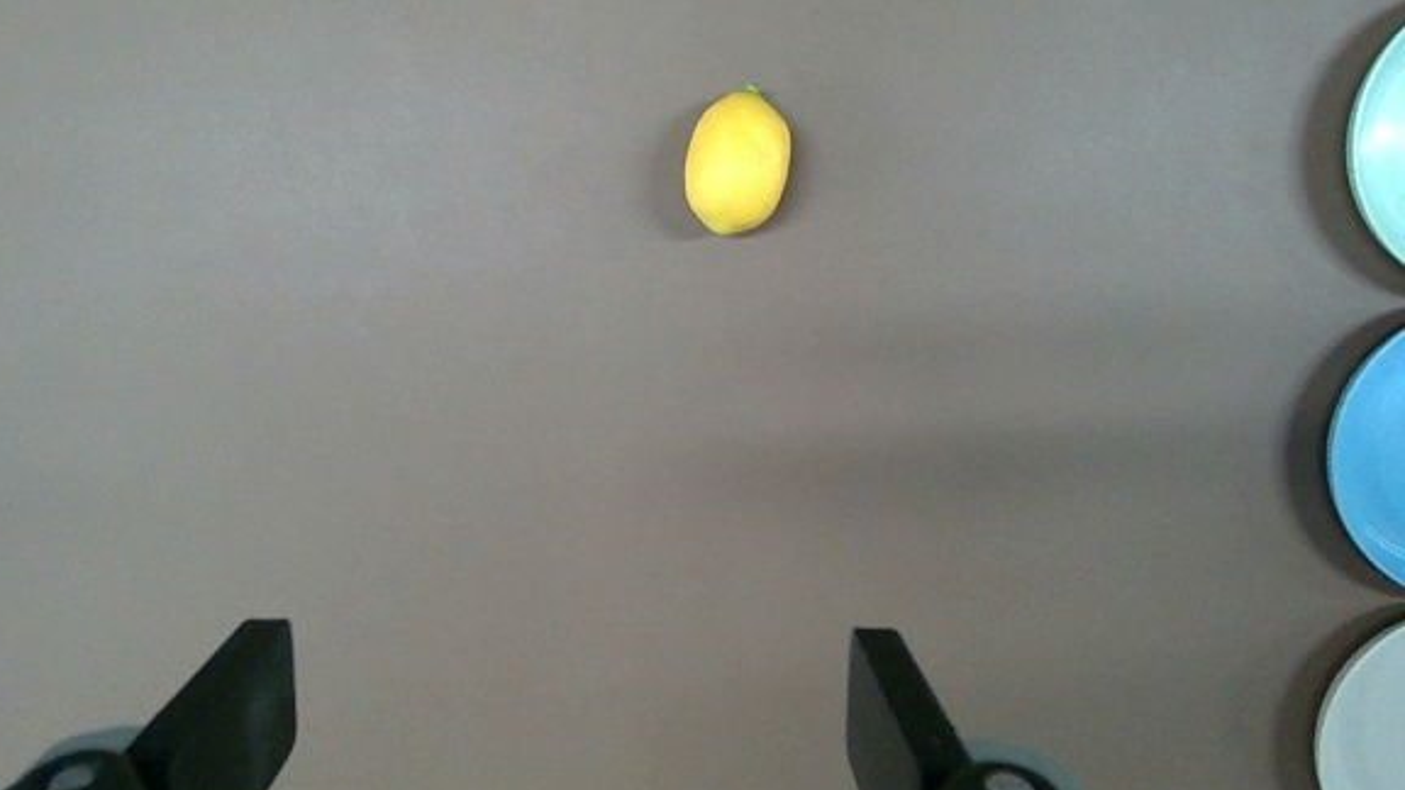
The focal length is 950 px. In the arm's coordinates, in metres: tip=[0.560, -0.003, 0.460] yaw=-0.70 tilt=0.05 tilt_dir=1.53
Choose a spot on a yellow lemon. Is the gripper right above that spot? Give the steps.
Yellow lemon: at (740, 147)
Spot straight below the gripper: (639, 376)
Offset right in the image ≈ 0.063 m
Offset up in the image ≈ 0.142 m
Image right, in the arm's axes = (cos(yaw), sin(yaw)) = (cos(-0.70), sin(-0.70)) = (0.765, -0.644)
Image up, in the arm's axes = (-sin(yaw), cos(yaw)) = (0.644, 0.765)
Move = offset right × image right + offset up × image up = 0.063 × (0.765, -0.644) + 0.142 × (0.644, 0.765) = (0.140, 0.068) m
Target = tip + move = (0.560, -0.003) + (0.140, 0.068) = (0.700, 0.065) m
Length of the move = √(0.140² + 0.068²) = 0.156 m
Lined up (within 0.02 m)? 0.156 ≥ 0.02, so no
